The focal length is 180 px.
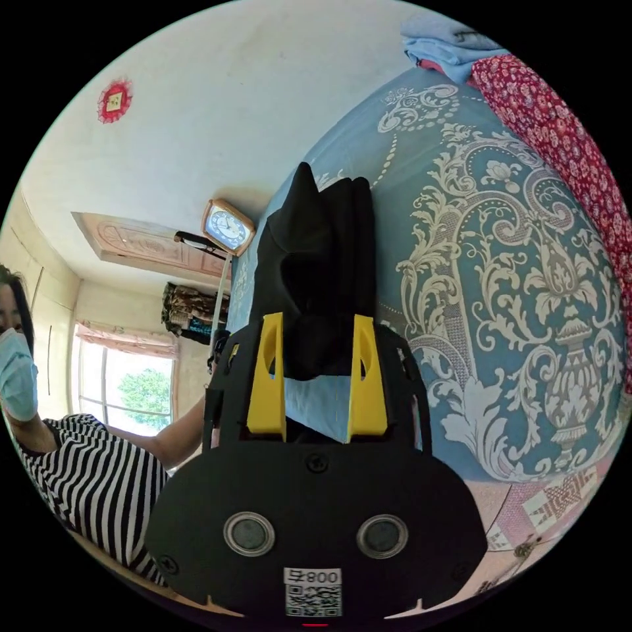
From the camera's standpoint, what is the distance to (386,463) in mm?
43

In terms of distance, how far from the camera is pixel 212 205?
747 mm

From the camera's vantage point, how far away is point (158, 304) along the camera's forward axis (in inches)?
82.52

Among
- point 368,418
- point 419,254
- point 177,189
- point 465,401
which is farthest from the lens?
point 177,189

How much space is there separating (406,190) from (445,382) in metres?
0.247

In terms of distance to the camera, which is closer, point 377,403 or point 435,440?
point 377,403

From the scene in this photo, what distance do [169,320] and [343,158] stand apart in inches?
89.12

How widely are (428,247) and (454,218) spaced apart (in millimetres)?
47

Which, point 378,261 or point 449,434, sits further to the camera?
point 378,261

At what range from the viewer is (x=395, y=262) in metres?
0.209

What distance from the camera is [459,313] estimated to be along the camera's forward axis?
5.54 inches

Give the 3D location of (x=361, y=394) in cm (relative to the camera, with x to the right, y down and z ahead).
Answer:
(1.7, 3.0, 7.0)

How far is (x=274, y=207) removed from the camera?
0.714 meters

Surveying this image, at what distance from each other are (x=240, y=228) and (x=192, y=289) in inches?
56.29

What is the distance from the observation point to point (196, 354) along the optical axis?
234.7 centimetres

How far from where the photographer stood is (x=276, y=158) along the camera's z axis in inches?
22.34

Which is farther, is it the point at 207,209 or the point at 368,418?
the point at 207,209

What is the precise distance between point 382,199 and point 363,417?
0.296 metres

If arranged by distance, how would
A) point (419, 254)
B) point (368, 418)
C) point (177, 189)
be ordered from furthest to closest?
point (177, 189) → point (419, 254) → point (368, 418)

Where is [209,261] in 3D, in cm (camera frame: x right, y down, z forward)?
(-103.5, -56.0, 150.5)

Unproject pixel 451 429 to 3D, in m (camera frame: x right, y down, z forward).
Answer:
(0.116, 0.095, 0.120)

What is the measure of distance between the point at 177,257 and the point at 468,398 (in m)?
2.039

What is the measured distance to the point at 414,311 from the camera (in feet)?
0.595
